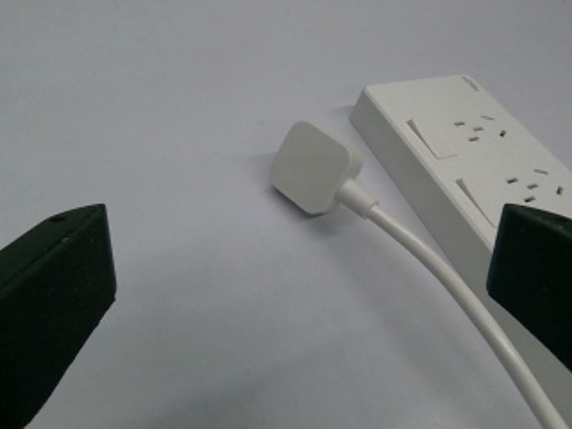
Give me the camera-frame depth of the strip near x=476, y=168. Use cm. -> That's 20.2 centimeters.
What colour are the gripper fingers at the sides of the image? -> The gripper fingers are black.
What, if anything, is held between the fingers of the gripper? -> Nothing is held.
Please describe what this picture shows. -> The picture shows a white plug with a cable lying on a pale surface beside a white power strip, with two dark gripper fingers visible at the edges.
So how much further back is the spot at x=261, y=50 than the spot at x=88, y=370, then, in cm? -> The spot at x=261, y=50 is farther by 13.8 centimeters.
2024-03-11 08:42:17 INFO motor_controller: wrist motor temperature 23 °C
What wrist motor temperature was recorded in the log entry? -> 23 °C
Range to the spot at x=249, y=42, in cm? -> Its depth is about 27.6 centimeters.
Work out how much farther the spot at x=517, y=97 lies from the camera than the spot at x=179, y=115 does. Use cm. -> Just about 8.3 centimeters.
